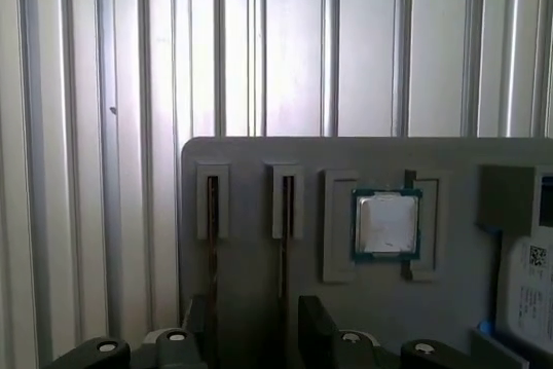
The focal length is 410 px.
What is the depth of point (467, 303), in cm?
22.3
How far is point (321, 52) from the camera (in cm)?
21.6
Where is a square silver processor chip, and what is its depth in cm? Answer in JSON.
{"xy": [386, 215], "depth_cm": 20.5}
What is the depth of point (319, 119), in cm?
21.9
